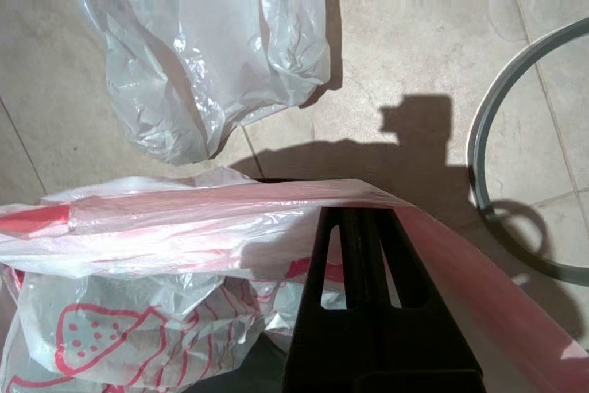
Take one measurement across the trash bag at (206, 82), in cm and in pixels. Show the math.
Actual size ≈ 19.5 cm
Edge pixels: (107, 82), (324, 82)
Size in the image = 324 - 107 = 217 px
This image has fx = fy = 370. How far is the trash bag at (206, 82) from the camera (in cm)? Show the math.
Depth = focal length * actual size / size in the image = 370 * 19.5 / 217 = 33.2 cm
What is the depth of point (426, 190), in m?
0.381
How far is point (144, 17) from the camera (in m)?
0.328
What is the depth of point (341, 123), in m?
0.378
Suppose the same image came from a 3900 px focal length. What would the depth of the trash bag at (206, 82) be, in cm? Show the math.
Depth = focal length * actual size / size in the image = 3900 * 19.5 / 217 = 350.5 cm
